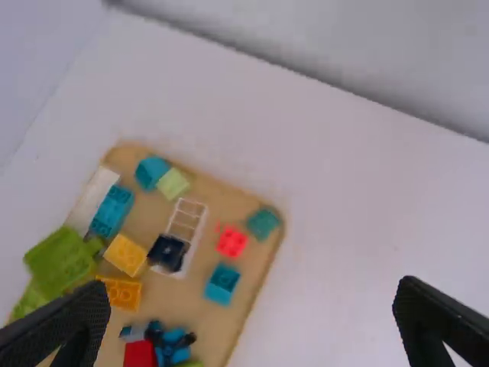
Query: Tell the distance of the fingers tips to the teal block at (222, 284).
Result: Around 26.8 centimeters to the teal block at (222, 284).
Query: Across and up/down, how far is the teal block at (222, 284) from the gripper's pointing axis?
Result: Shift 3.4 centimeters to the left and 18.3 centimeters down.
